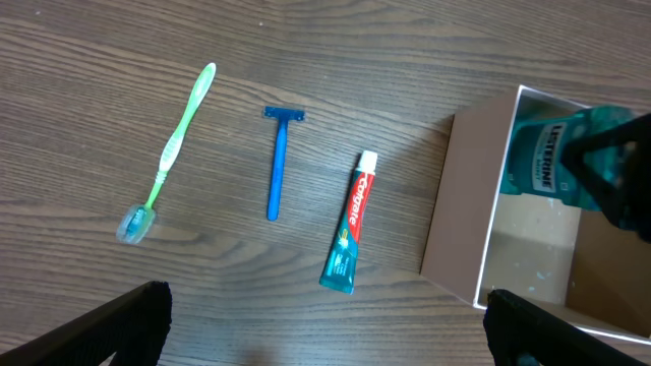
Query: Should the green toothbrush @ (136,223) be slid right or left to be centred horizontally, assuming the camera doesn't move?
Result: right
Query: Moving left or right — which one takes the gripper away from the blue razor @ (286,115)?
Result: right
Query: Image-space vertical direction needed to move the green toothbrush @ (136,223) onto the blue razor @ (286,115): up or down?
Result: up
